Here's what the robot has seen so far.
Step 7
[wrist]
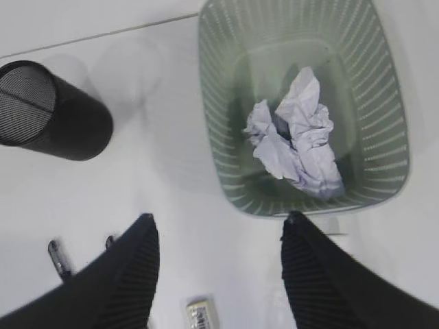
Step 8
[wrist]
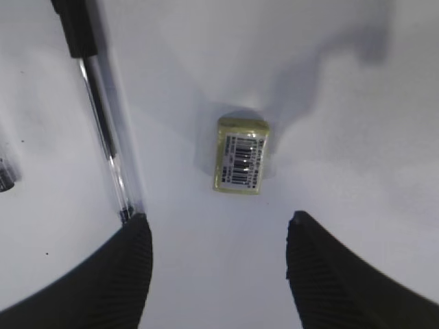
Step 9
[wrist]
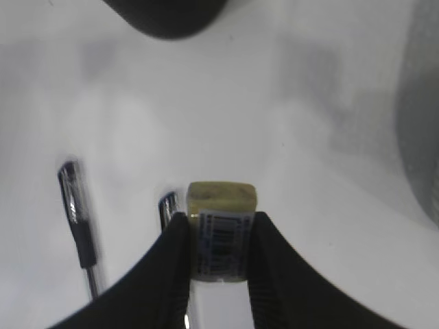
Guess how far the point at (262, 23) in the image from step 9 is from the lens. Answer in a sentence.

The camera is separated from the point at (262, 23) in the image from step 9 by 20.6 centimetres.

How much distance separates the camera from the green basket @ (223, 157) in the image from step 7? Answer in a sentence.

The distance between the lens and the green basket @ (223, 157) in the image from step 7 is 30.5 centimetres.

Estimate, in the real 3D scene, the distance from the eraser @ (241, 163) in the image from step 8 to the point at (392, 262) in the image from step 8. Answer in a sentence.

In the real scene, the eraser @ (241, 163) in the image from step 8 and the point at (392, 262) in the image from step 8 are separated by 10.5 centimetres, point to point.

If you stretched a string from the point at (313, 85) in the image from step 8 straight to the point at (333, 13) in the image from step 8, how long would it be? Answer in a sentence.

Measured point to point, the point at (313, 85) in the image from step 8 and the point at (333, 13) in the image from step 8 are 2.8 centimetres apart.

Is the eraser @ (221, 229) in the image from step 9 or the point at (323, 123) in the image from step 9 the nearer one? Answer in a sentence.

Checking the eraser @ (221, 229) in the image from step 9 against the point at (323, 123) in the image from step 9, the one with less depth is the eraser @ (221, 229) in the image from step 9.

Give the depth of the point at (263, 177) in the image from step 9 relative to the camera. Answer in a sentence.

In camera coordinates, the point at (263, 177) in the image from step 9 has a depth of 21.5 centimetres.

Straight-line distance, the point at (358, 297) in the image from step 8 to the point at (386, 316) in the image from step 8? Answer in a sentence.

The vector from the point at (358, 297) in the image from step 8 to the point at (386, 316) in the image from step 8 has a length of 0.8 centimetres.

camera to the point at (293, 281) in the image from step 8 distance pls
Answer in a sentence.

The camera sees the point at (293, 281) in the image from step 8 at a depth of 11.2 centimetres.

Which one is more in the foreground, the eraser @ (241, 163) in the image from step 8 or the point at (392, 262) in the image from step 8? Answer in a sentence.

Of the point at (392, 262) in the image from step 8 and the eraser @ (241, 163) in the image from step 8, the one nearer the lens is the eraser @ (241, 163) in the image from step 8.

